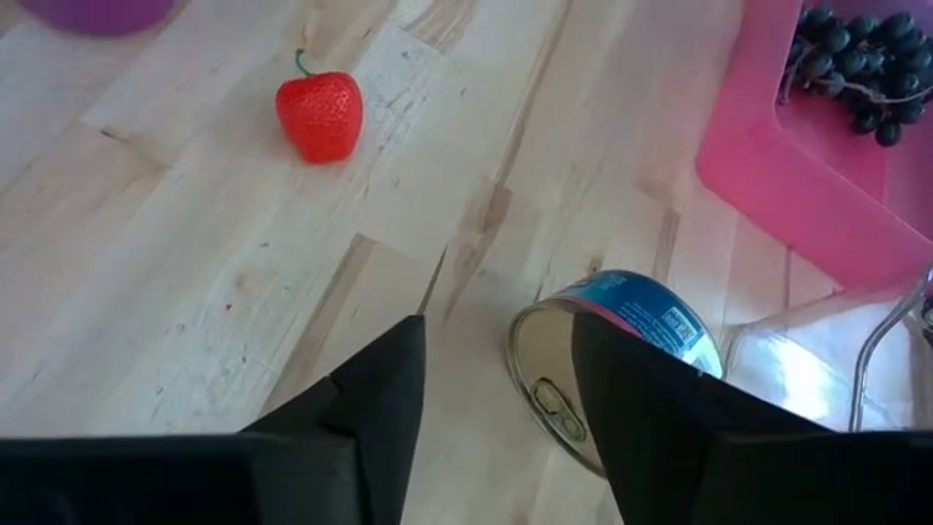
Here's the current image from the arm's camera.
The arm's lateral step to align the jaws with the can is 5.2 cm right.
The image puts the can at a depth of 18.6 cm.
